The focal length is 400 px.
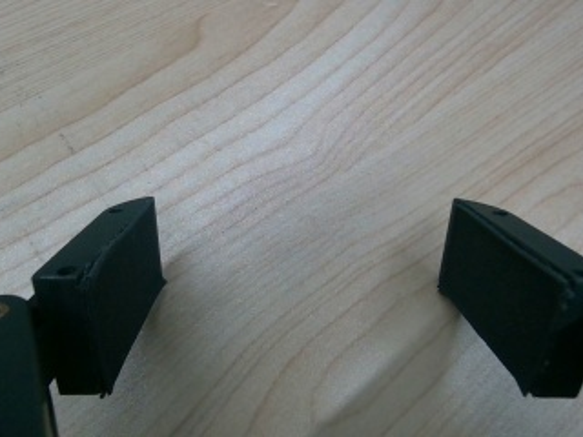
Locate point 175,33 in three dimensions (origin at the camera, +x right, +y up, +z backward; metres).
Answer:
(-0.043, 0.068, -0.143)

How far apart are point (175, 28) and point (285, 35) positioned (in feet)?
0.133

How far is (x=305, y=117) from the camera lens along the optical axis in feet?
0.419

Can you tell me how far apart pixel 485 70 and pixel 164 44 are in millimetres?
114

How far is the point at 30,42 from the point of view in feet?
0.450

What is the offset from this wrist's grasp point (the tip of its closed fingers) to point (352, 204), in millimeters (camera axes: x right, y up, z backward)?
(14, 6, -2)

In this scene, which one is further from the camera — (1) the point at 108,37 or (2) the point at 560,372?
(1) the point at 108,37

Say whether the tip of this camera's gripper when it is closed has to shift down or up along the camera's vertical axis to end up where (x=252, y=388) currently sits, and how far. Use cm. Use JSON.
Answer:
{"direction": "down", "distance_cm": 3.7}

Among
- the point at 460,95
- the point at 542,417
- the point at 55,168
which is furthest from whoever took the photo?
the point at 460,95

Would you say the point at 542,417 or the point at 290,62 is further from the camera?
the point at 290,62

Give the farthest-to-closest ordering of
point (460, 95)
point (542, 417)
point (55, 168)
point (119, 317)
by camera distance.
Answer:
point (460, 95) → point (55, 168) → point (542, 417) → point (119, 317)

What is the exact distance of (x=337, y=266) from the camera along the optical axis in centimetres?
10.5

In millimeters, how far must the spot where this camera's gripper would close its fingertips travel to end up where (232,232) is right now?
20

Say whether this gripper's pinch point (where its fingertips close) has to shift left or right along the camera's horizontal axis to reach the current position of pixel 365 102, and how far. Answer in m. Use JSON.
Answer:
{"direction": "right", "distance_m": 0.020}

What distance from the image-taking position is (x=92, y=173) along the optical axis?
114 mm

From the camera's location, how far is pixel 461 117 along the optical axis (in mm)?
131

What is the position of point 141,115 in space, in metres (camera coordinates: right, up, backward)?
(-0.048, 0.033, -0.124)

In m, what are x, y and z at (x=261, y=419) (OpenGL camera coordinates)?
(-0.007, -0.045, -0.088)

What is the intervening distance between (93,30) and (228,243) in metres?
0.101

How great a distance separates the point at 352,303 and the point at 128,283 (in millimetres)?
56

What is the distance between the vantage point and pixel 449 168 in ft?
0.398

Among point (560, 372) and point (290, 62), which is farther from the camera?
point (290, 62)

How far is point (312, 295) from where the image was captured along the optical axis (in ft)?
0.333

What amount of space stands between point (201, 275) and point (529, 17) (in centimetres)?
15.6

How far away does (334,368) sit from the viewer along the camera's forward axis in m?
0.094

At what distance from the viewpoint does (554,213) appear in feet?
0.381

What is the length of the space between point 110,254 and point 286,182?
2.48 inches
